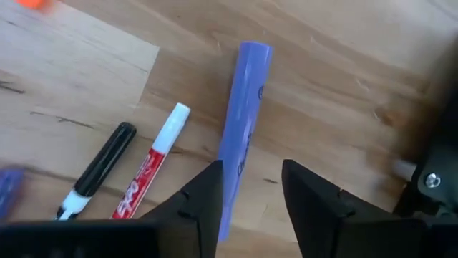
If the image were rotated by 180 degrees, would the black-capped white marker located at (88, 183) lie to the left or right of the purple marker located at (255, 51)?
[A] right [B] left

[A] right

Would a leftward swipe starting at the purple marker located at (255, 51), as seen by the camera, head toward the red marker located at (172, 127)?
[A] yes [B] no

[A] yes

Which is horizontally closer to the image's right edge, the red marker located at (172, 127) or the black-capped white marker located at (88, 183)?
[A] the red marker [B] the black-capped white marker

[A] the red marker

